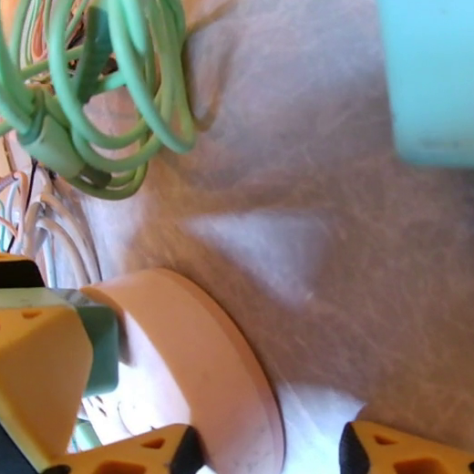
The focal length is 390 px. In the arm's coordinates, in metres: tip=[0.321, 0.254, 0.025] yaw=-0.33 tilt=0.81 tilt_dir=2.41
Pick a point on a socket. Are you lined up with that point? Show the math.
Socket: at (204, 365)
Going straight down, the gripper lands at: (306, 402)
Gap right in the picture ≈ -0.019 m
Gap up in the picture ≈ 0.012 m
Picture right, in the arm's axes = (cos(yaw), sin(yaw)) = (cos(-0.33), sin(-0.33)) = (0.946, -0.324)
Picture up, in the arm's axes = (-sin(yaw), cos(yaw)) = (0.324, 0.946)
Move = gap right × picture right + gap up × picture up = -0.019 × (0.946, -0.324) + 0.012 × (0.324, 0.946) = (-0.014, 0.018) m
Target = tip + move = (0.321, 0.254) + (-0.014, 0.018) = (0.307, 0.272) m
Distance to move = √((-0.014)² + 0.018²) = 0.023 m
Lined up (within 0.02 m)? 0.023 ≥ 0.02, so no
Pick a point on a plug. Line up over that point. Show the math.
Plug: at (97, 337)
Going straight down, the gripper lands at: (306, 402)
Gap right in the picture ≈ -0.038 m
Gap up in the picture ≈ 0.021 m
Picture right, in the arm's axes = (cos(yaw), sin(yaw)) = (cos(-0.33), sin(-0.33)) = (0.946, -0.324)
Picture up, in the arm's axes = (-sin(yaw), cos(yaw)) = (0.324, 0.946)
Move = gap right × picture right + gap up × picture up = -0.038 × (0.946, -0.324) + 0.021 × (0.324, 0.946) = (-0.029, 0.032) m
Target = tip + move = (0.321, 0.254) + (-0.029, 0.032) = (0.292, 0.286) m
Distance to move = √((-0.029)² + 0.032²) = 0.043 m
Lined up to begin with (within 0.02 m)? 0.043 ≥ 0.02, so no
